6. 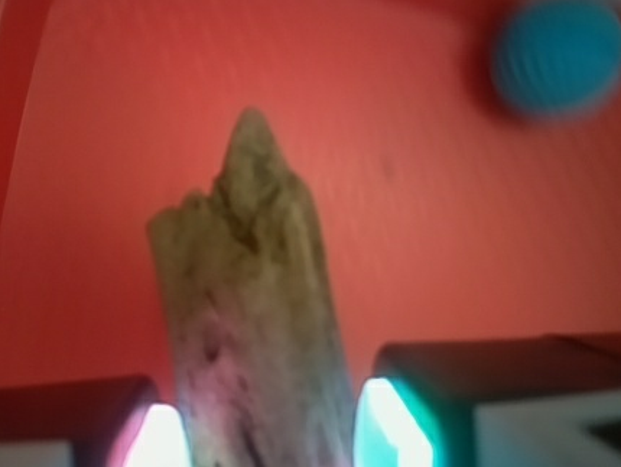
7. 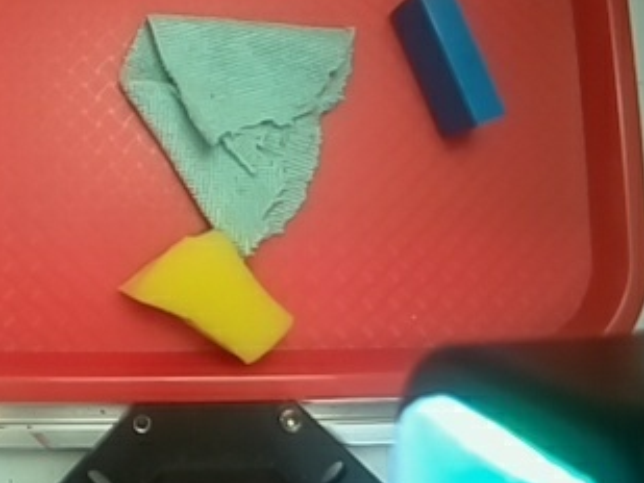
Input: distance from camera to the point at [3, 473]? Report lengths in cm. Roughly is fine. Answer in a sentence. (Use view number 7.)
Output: Relative to the camera, the point at [3, 473] sits at a depth of 27 cm.
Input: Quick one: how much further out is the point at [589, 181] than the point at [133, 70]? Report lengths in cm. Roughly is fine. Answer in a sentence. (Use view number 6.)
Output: The point at [589, 181] is more remote from the camera than the point at [133, 70] by 3 cm.
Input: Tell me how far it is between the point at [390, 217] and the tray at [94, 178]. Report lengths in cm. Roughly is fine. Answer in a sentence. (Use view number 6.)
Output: The point at [390, 217] and the tray at [94, 178] are 10 cm apart.
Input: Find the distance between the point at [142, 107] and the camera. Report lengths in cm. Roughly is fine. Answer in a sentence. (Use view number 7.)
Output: The estimated depth of the point at [142, 107] from the camera is 28 cm.
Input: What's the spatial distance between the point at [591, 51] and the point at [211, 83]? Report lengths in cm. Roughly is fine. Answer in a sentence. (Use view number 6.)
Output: The straight-line distance between the point at [591, 51] and the point at [211, 83] is 12 cm.
